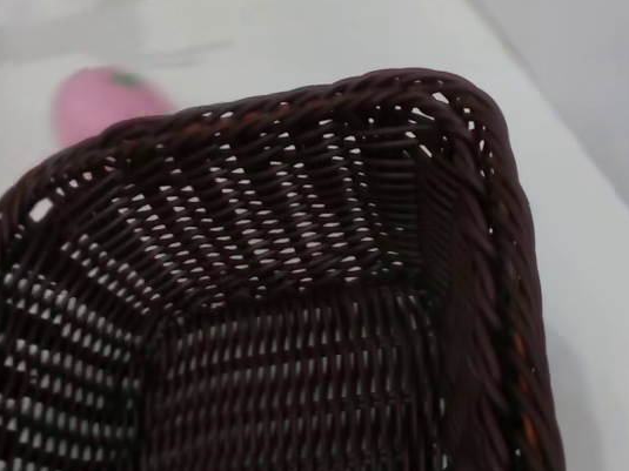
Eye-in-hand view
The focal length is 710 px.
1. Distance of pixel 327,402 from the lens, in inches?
13.3
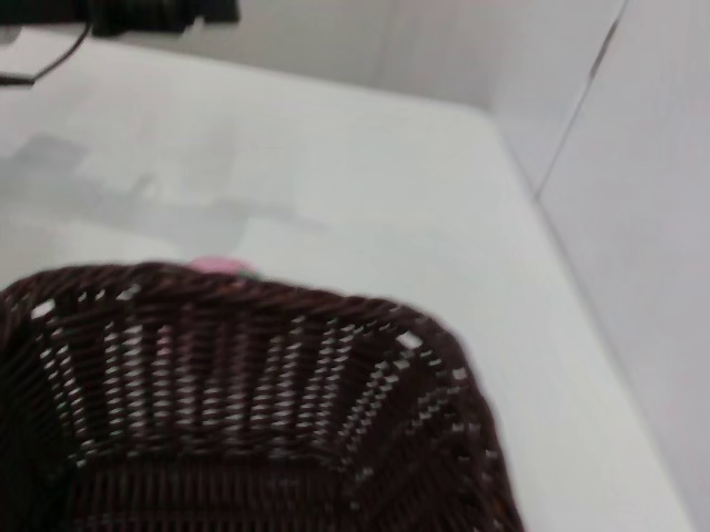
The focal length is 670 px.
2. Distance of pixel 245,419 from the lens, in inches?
13.8
